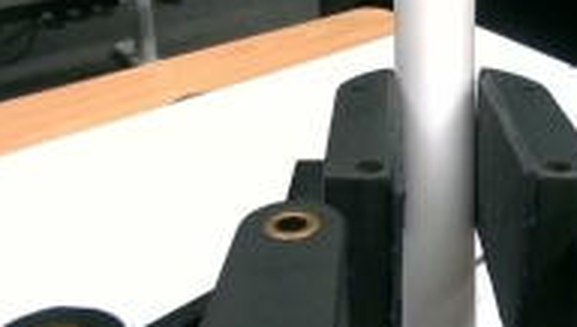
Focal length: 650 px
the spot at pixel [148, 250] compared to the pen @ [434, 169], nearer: The pen @ [434, 169].
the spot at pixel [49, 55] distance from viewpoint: 205.4 centimeters.
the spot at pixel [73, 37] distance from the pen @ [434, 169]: 222.1 centimeters.
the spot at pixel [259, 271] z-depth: 6.7 centimeters.
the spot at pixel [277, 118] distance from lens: 42.0 centimeters.
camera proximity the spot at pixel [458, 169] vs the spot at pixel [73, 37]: The spot at pixel [458, 169].
